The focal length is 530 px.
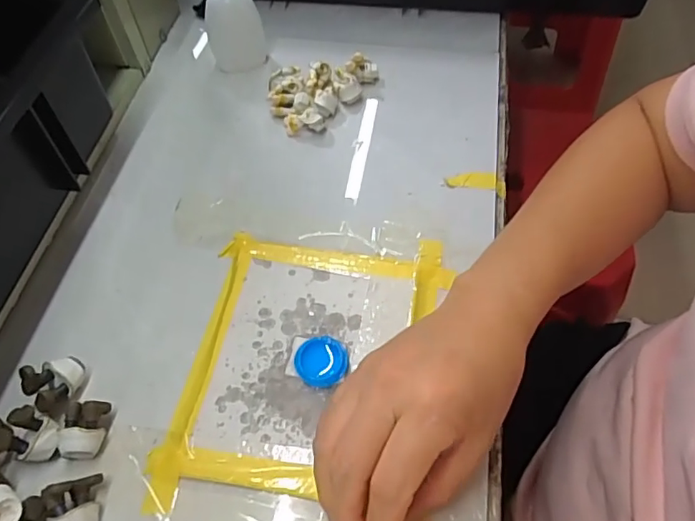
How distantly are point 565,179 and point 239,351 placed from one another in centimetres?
22.9

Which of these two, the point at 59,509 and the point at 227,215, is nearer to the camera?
the point at 59,509

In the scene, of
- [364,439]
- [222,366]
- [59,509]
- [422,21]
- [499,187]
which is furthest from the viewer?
[422,21]

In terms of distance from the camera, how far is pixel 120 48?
42.9cm

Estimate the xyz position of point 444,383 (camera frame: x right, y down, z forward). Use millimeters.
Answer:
(41, 52, 223)

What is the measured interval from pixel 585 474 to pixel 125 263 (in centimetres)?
32.9

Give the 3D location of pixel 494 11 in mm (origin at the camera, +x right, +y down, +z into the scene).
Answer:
(136, -231, 490)

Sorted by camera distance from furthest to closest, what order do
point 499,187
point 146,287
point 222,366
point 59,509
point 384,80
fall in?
point 384,80
point 499,187
point 146,287
point 222,366
point 59,509

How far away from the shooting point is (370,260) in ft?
1.13

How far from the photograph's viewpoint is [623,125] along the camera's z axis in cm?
34.9

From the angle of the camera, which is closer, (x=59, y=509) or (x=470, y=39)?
(x=59, y=509)

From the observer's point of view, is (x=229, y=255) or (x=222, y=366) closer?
(x=222, y=366)

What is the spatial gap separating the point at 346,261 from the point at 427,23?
27.8cm

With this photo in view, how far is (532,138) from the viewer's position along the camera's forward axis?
73.8 centimetres

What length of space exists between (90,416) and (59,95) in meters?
0.24

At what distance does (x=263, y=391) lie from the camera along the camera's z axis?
29.7 centimetres

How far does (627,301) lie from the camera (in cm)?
54.8

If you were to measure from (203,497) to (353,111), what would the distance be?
0.30m

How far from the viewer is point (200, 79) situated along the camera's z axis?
0.47 metres

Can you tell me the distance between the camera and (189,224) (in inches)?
14.46

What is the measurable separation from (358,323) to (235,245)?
100 millimetres

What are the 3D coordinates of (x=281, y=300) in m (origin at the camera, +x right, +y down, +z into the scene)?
(-0.041, 0.025, 0.329)

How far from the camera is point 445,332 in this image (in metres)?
0.25
